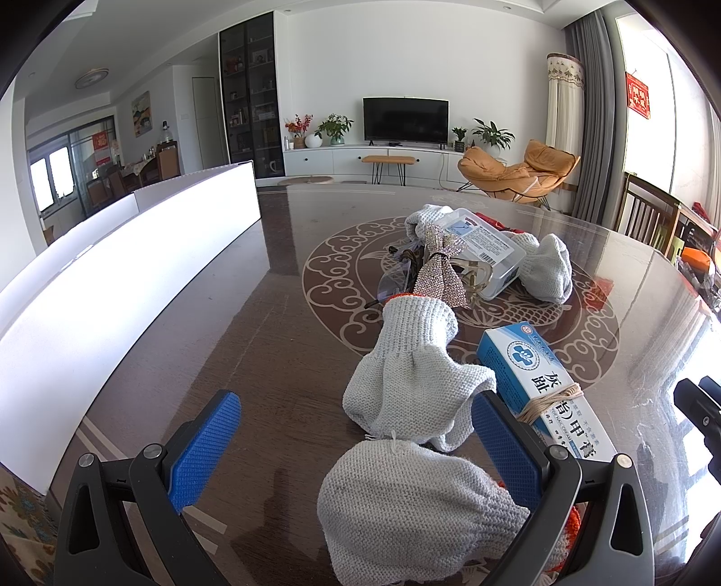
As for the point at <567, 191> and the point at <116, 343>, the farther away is the point at <567, 191>.
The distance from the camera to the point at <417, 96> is 7.3 ft.
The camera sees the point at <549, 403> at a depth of 0.4 ft.
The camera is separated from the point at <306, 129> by 9.0 ft.
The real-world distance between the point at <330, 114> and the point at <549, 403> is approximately 11.1 ft.
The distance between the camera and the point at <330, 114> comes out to 8.5 ft.
